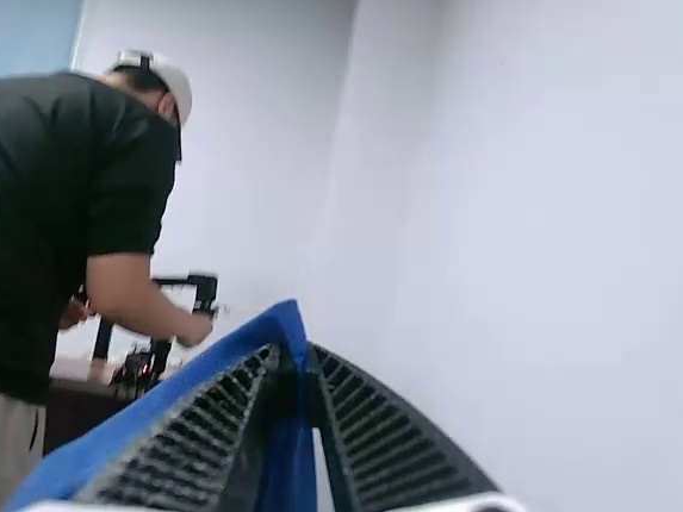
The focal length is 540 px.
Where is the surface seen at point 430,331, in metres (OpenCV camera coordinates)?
(0.170, 0.145, 1.037)

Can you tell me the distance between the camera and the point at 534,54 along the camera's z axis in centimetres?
89.7

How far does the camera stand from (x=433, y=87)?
126.2 cm

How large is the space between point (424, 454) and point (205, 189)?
2001 mm

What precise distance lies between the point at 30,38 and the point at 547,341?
209.1 cm

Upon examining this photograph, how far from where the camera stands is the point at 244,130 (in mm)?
2039

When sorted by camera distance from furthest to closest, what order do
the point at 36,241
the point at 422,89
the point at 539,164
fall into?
the point at 422,89 → the point at 539,164 → the point at 36,241

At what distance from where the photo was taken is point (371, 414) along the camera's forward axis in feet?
0.34

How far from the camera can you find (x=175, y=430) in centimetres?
9.7

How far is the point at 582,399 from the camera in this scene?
25.59 inches

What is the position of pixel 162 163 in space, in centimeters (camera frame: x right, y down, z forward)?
(-24.1, -12.5, 72.8)

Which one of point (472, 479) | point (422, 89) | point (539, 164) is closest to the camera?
point (472, 479)

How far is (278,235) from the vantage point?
79.73 inches

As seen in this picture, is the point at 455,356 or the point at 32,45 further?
the point at 32,45

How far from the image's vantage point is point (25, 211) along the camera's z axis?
2.027 feet

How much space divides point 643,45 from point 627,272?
28.2cm

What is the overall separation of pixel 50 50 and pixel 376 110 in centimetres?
137.2

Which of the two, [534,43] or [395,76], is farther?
[395,76]

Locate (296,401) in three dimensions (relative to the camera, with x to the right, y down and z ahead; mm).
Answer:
(-11, 35, 129)

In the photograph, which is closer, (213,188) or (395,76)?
(395,76)

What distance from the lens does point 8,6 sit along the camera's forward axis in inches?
77.47

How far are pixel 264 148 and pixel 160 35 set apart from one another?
57.4 cm

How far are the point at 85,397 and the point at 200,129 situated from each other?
1.07 meters
